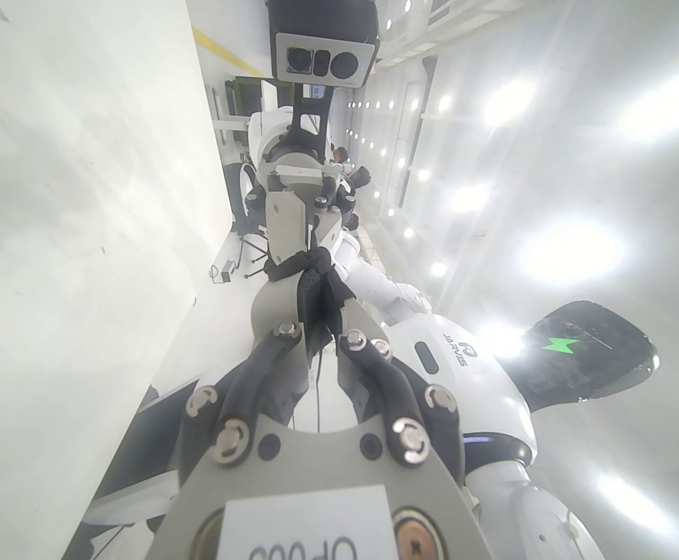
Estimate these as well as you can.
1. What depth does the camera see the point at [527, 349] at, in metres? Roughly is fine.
approx. 0.5 meters
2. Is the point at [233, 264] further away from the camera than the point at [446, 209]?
no
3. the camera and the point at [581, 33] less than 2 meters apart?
no
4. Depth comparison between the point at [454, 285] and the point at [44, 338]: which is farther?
the point at [454, 285]
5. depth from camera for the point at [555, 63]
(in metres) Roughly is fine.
approx. 3.2 meters
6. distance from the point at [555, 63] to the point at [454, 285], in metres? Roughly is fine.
approx. 3.5 meters
